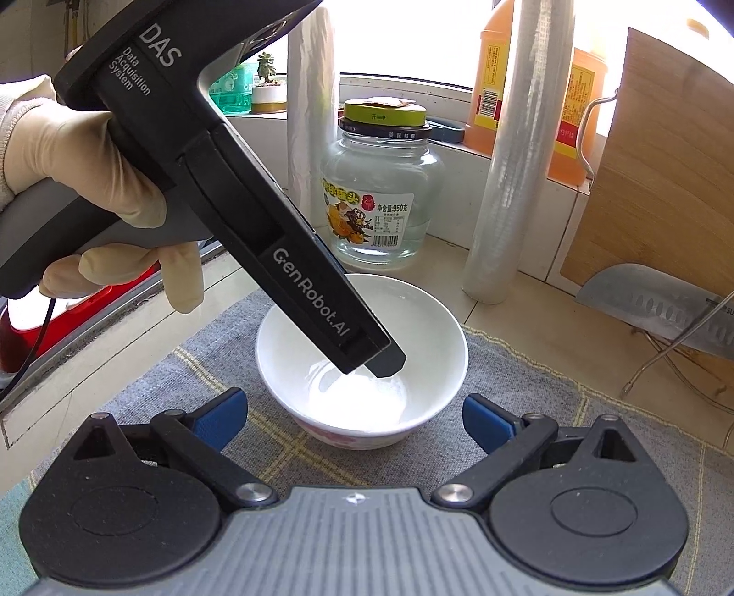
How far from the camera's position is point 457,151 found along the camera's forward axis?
1.011ft

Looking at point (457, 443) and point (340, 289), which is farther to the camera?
point (457, 443)

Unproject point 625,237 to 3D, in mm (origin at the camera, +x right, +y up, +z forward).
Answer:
(206, 60, 197)

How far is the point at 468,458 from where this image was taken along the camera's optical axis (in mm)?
175

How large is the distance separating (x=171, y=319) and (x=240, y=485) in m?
0.240

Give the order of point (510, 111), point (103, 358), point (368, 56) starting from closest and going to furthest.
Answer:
point (510, 111) → point (103, 358) → point (368, 56)

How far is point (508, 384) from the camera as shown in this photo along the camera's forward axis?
0.219m

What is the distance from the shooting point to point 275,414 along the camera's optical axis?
19.6 cm

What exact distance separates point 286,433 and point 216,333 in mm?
101

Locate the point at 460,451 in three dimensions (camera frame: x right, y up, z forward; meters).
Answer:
(0.060, -0.078, 0.179)

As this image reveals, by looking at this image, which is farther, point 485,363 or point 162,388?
point 485,363

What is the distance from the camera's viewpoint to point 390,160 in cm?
25.9

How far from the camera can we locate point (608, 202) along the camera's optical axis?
7.86 inches

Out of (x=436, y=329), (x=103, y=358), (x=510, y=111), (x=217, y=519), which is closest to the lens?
(x=217, y=519)

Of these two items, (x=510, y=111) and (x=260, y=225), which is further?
(x=510, y=111)

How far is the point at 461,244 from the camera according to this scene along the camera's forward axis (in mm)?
366

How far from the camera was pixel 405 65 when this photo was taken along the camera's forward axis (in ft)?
1.319

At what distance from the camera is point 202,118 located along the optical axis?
75 mm

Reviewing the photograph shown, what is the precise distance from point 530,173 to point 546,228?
10.6 cm

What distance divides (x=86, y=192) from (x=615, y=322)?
416 mm

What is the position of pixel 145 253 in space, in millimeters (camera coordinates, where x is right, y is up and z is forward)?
(-87, 26, 120)

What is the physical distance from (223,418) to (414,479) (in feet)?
0.356

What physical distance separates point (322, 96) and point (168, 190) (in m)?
0.258
